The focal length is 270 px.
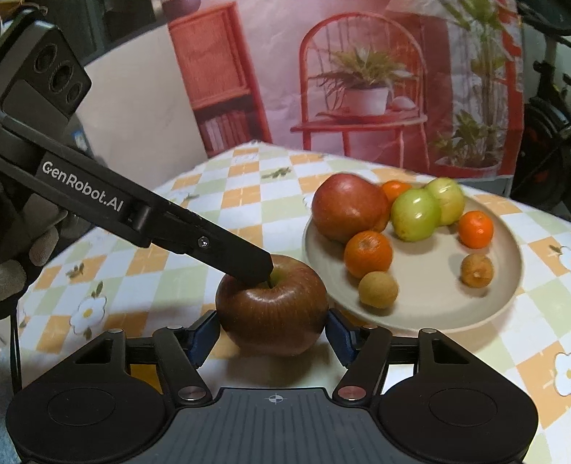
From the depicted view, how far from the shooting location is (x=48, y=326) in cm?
21.6

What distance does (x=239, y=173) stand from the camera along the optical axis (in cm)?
45.1

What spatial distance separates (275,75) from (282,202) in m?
0.541

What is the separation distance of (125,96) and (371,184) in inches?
45.74

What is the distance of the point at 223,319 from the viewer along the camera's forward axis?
0.127 metres

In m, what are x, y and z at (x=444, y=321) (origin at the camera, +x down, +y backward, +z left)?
(0.060, -0.156, -0.110)

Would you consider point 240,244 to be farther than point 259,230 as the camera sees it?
No

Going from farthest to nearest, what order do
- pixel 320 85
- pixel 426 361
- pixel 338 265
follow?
1. pixel 320 85
2. pixel 338 265
3. pixel 426 361

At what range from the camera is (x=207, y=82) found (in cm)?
67.9

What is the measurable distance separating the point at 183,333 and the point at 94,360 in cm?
3.9

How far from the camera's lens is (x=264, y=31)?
606 millimetres

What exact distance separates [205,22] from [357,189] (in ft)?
2.349

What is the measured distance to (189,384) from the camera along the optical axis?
0.188 feet

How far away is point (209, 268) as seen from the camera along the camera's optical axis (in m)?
0.260

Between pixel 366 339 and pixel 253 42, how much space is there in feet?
2.589

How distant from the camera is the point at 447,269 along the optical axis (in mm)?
196

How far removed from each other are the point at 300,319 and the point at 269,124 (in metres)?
0.746

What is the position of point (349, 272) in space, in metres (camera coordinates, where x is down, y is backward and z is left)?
(0.033, -0.215, -0.053)

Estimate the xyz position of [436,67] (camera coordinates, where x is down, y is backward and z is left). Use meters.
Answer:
(-0.539, -0.658, -0.492)

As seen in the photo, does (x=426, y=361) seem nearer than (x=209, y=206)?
Yes

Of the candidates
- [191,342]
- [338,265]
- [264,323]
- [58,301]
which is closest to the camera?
[191,342]

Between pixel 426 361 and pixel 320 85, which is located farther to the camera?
pixel 320 85

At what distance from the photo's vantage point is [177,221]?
98mm
